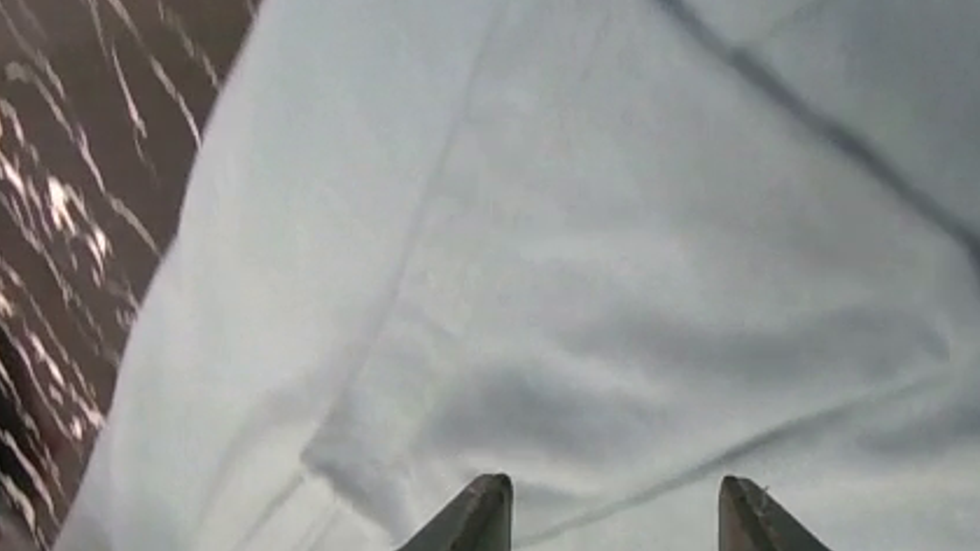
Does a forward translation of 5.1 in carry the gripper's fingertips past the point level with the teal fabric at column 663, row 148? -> Yes
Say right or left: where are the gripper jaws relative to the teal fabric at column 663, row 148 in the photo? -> left
